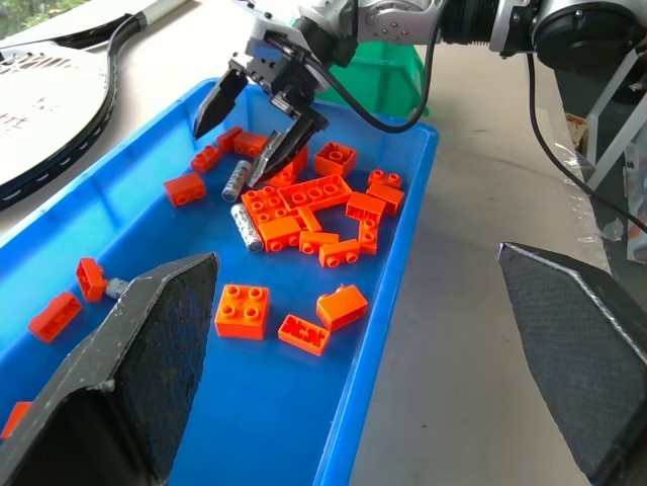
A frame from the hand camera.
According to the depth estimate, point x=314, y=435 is twenty-two centimetres from the camera.
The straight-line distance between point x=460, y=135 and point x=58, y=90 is forty-six centimetres.
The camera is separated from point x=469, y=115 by forty-seven centimetres.
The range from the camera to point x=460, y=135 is forty-four centimetres.
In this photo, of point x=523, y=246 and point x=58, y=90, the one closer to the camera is point x=523, y=246.
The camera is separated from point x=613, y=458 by six centimetres.
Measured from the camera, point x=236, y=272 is twenty-nine centimetres away.
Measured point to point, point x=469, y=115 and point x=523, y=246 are forty-two centimetres apart.
